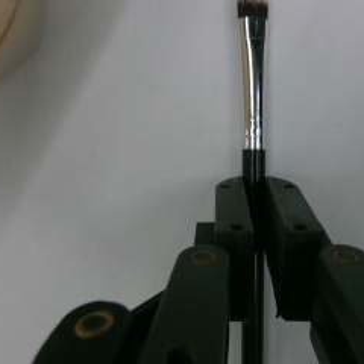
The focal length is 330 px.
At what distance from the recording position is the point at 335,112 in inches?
3.95

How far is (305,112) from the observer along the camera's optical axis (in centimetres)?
10.2

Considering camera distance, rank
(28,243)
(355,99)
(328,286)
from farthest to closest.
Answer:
1. (28,243)
2. (355,99)
3. (328,286)

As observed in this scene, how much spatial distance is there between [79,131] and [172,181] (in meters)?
0.035

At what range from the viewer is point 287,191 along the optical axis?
84 millimetres

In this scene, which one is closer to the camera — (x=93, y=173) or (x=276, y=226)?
(x=276, y=226)

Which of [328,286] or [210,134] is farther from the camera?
[210,134]

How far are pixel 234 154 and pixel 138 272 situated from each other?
0.051m

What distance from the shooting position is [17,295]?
0.122 m

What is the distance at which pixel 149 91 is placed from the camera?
0.110 metres

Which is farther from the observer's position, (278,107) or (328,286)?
(278,107)

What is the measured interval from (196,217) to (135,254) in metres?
0.024

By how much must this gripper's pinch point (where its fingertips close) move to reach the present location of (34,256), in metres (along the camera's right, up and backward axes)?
(-0.075, -0.018, -0.009)

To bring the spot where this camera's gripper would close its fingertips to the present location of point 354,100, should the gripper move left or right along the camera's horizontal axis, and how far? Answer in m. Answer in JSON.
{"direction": "right", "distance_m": 0.030}

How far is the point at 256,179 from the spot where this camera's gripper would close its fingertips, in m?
0.015

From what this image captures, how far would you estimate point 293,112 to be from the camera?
0.103m

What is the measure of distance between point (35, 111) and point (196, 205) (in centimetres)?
6.2

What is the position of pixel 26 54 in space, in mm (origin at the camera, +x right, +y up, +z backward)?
(-50, 42, -116)

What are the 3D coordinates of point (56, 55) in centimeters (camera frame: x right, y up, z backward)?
(-4.0, 4.2, -11.4)

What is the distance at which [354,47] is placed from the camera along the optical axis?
0.098m

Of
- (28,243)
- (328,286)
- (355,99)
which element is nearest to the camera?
(328,286)

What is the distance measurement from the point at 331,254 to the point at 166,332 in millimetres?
36

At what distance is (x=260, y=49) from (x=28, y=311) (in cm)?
11.8

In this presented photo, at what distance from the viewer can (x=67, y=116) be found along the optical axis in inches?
4.52

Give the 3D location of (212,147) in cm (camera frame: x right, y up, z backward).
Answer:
(1.0, 1.1, -10.8)

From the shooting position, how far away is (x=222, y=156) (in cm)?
10.7

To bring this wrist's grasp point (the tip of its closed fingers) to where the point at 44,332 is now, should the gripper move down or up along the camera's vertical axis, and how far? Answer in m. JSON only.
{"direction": "down", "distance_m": 0.045}
